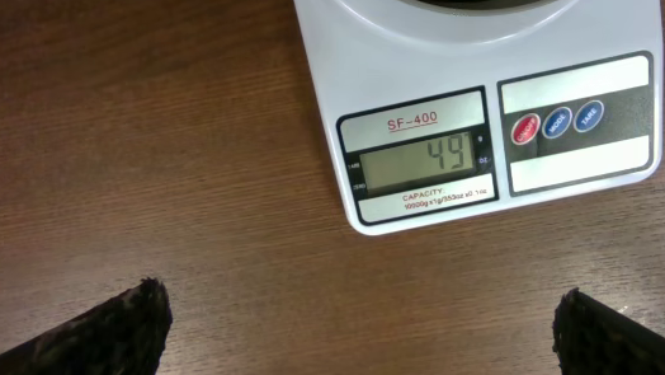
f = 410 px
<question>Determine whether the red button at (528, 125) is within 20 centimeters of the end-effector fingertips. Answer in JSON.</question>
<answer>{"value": true}</answer>
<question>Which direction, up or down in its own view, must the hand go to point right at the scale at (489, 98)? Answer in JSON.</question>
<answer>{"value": "up"}</answer>
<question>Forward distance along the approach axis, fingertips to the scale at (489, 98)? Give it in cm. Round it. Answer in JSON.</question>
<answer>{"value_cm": 11}</answer>
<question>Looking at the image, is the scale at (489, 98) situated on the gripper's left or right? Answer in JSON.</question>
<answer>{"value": "right"}</answer>
